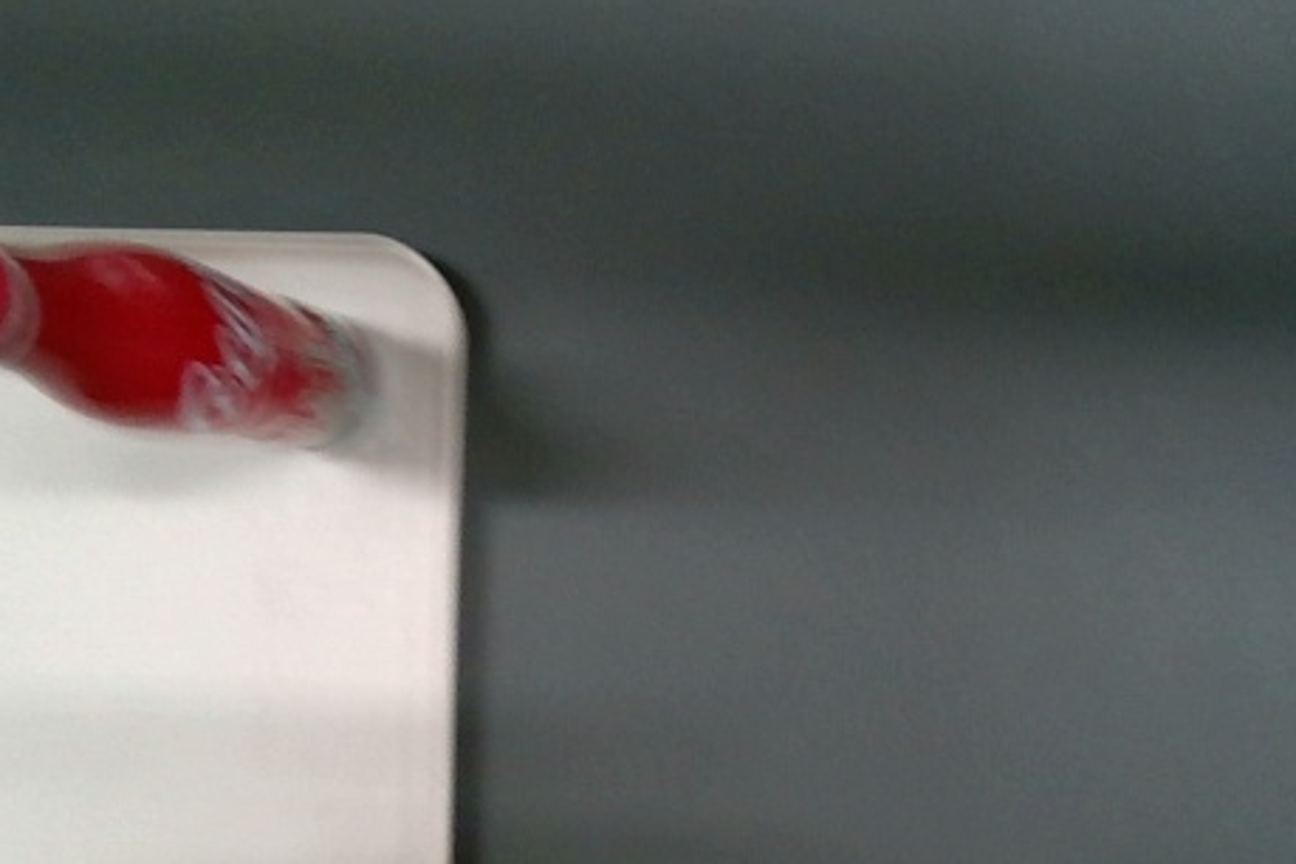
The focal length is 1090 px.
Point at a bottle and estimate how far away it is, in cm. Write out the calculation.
Position in the image: (131, 334)
Opposite edges: (99, 415), (119, 247)
Span in pixels = √((119 - 99)² + (415 - 247)²) = 169 px
True span ≈ 4.5 cm
Distance = focal length × true span / span in pixels = 1090 × 4.5 / 169 = 29.0 cm
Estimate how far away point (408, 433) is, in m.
0.418
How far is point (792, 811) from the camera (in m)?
0.420
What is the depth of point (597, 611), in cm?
41.9
